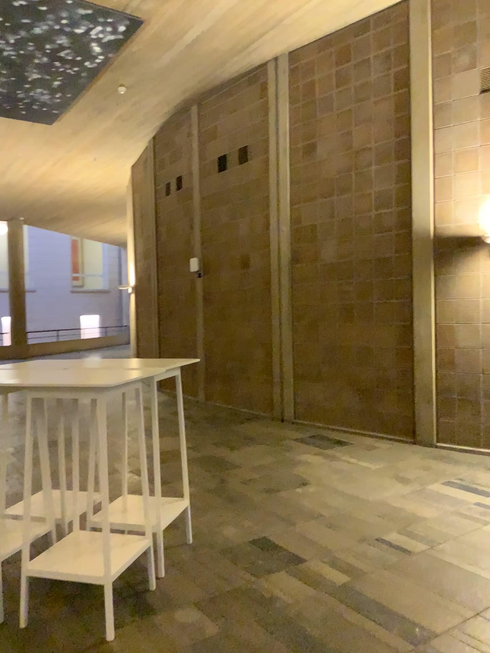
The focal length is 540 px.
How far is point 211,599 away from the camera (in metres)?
2.79

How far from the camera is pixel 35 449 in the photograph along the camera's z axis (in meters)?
3.29

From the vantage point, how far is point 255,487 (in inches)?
175

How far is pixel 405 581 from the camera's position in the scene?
292 centimetres

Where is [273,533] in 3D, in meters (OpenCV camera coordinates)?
(0.19, 1.41, 3.57)

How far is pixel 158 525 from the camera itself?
306 cm

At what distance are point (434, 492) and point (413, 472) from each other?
1.42 ft

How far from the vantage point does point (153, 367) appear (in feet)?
9.98

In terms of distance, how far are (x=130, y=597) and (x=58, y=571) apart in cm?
49

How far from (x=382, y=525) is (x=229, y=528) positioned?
104 cm

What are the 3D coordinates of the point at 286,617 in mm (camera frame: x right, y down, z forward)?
(202, 1439, 2619)

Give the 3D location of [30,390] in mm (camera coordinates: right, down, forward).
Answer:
(-1093, 364, 2779)

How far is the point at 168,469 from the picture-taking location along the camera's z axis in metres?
4.72

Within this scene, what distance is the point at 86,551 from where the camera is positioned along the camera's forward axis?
2.71 m

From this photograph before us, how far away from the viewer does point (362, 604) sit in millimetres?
2709
